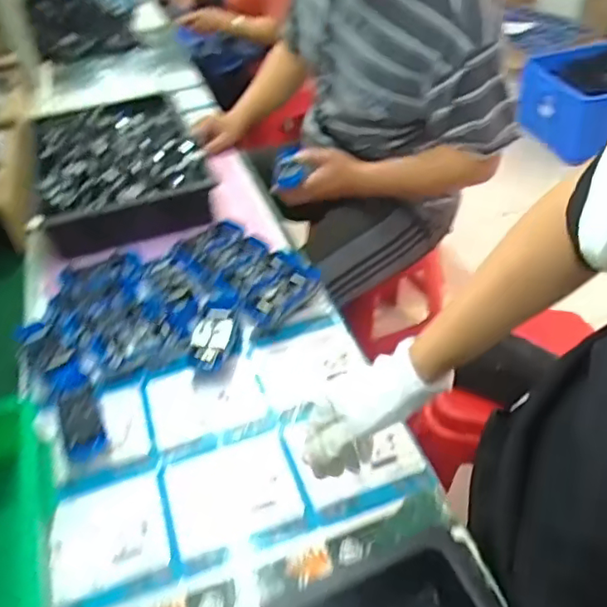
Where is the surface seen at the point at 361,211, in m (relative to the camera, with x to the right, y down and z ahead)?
(0.128, -0.201, 1.256)

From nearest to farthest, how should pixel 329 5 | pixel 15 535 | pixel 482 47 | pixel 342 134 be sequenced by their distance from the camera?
pixel 15 535, pixel 482 47, pixel 329 5, pixel 342 134

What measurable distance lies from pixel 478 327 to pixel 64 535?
48.4cm

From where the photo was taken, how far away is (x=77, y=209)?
964mm

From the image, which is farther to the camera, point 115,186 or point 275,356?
point 115,186

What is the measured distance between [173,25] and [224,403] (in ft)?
5.514

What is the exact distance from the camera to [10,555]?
581mm

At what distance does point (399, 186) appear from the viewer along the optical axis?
1.043 m

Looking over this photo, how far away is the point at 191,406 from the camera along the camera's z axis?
73.2 centimetres

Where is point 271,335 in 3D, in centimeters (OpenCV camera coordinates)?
(-4.5, 4.5, 79.9)

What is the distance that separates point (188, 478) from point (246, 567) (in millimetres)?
126

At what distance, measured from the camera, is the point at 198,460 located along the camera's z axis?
67.1 cm

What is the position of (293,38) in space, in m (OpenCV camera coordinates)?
(-0.023, -0.583, 1.258)

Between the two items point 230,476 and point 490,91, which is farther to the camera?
point 490,91

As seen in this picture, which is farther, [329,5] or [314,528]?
[329,5]

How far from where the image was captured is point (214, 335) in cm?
78.4

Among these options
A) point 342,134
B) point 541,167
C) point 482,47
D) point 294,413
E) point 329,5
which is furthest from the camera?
point 541,167

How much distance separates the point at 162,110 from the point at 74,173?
0.310m

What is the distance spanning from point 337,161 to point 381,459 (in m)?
0.526

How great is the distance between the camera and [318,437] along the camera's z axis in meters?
0.520

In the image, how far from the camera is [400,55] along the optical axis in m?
0.982

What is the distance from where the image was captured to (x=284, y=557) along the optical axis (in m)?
0.579

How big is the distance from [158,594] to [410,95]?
872mm
